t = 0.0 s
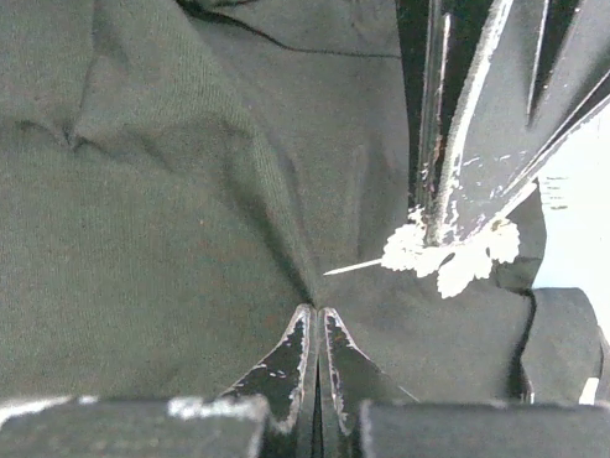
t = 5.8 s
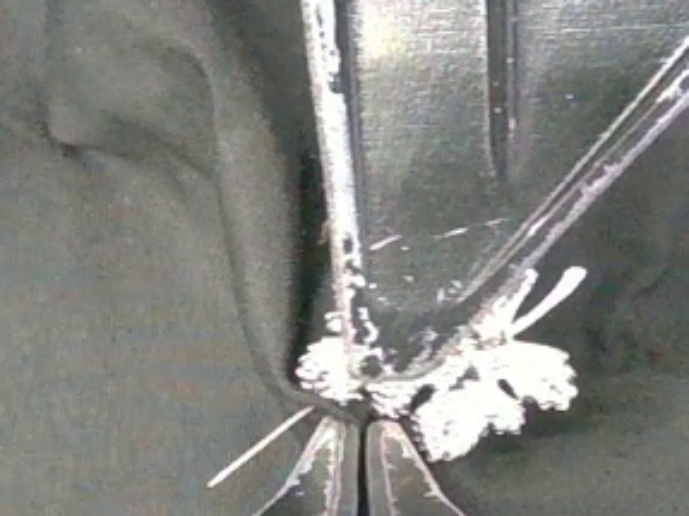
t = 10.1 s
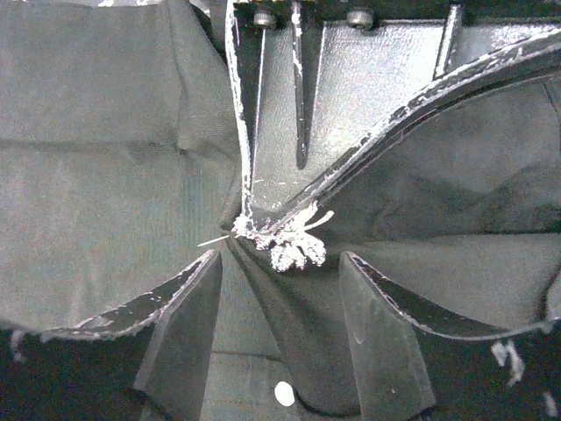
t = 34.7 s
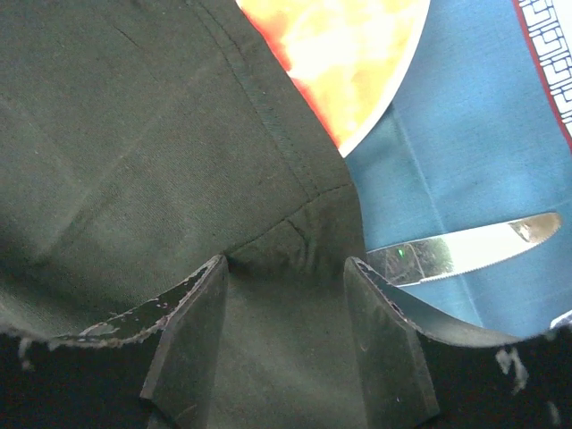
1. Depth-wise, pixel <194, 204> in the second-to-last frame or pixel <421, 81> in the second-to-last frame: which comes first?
Pixel <421, 81> in the second-to-last frame.
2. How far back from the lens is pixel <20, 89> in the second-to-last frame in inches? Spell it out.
Eight inches.
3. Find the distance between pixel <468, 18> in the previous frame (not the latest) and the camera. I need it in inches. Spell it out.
Three inches.
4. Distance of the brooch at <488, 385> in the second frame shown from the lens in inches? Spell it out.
Six inches.
